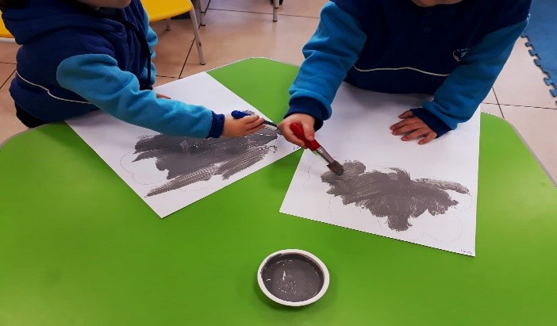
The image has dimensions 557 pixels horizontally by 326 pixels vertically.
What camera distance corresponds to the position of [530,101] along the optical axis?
1.72 meters

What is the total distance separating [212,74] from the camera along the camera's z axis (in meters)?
0.84

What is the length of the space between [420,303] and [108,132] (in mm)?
547

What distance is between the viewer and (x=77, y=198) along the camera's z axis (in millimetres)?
590

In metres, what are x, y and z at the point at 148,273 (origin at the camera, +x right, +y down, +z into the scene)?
(-0.16, 0.14, 0.51)

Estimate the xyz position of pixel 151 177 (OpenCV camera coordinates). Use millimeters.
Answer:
(-193, 22, 625)

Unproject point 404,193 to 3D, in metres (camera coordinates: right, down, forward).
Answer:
(0.19, 0.05, 0.62)

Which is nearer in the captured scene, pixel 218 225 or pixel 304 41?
pixel 218 225

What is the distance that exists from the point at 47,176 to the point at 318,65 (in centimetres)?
48

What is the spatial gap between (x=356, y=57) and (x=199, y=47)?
1153 mm

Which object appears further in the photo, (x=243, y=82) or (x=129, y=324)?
(x=243, y=82)

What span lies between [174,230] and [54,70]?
336 millimetres

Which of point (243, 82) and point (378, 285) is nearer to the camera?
point (378, 285)

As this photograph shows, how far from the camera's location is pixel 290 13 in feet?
7.25

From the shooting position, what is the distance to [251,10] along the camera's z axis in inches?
86.7

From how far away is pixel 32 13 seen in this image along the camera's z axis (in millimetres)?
603

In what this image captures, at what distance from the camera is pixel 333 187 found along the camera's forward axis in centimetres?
63

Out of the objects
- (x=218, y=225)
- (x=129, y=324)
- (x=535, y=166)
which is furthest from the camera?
(x=535, y=166)

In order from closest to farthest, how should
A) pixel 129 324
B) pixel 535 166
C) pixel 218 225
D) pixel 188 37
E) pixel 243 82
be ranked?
pixel 129 324
pixel 218 225
pixel 535 166
pixel 243 82
pixel 188 37

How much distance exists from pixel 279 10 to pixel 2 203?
191cm

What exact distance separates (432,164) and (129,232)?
478 mm

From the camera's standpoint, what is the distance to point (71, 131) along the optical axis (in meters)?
0.69

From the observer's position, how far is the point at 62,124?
2.30 ft
